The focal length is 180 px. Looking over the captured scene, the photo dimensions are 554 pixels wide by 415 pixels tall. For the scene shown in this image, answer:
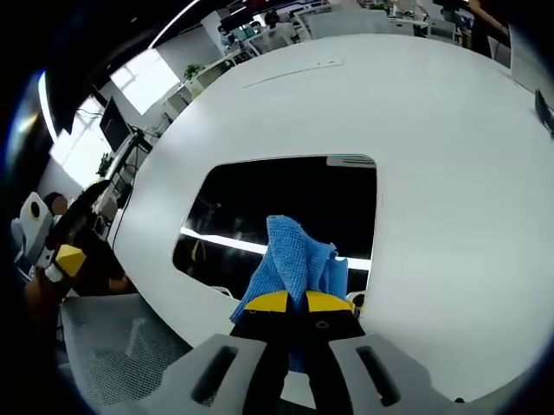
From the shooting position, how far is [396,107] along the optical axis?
0.638 feet

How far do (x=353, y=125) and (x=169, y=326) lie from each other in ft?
1.133

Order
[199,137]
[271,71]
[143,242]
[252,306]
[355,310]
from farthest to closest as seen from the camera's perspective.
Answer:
[271,71], [199,137], [143,242], [355,310], [252,306]

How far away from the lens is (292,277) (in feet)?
0.342

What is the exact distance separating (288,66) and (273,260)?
56.3 cm

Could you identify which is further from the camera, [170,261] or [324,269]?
[170,261]

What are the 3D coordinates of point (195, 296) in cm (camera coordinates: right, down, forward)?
(-10.0, 9.4, 16.7)

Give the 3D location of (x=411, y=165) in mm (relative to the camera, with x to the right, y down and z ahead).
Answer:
(127, -46, 149)

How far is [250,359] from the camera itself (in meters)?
0.048

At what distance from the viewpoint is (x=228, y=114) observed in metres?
0.360

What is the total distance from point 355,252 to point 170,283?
22.3 cm

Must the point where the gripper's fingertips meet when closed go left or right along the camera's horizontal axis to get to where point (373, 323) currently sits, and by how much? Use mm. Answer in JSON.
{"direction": "right", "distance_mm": 52}

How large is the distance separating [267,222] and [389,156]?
142mm

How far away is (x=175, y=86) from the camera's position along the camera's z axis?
3497 millimetres

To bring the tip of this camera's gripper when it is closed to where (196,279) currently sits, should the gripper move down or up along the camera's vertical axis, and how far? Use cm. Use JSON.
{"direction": "down", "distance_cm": 2.2}

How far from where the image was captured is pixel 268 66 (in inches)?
19.88

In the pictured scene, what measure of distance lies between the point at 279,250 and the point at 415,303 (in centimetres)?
11.1

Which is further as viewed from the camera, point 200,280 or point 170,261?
point 170,261

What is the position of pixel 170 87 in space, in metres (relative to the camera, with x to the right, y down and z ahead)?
(-3.209, -3.416, 3.407)

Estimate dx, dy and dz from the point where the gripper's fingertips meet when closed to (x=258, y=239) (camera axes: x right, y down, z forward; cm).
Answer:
(-3.7, -2.8, 4.0)

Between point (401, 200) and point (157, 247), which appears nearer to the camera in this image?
point (401, 200)

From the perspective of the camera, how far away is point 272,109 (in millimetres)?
294

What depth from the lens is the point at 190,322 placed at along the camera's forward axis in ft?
0.504

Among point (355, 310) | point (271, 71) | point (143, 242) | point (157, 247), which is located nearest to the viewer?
point (355, 310)

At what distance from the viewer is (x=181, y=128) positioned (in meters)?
0.488

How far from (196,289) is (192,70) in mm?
5064

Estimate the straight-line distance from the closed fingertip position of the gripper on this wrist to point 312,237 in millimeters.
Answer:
41
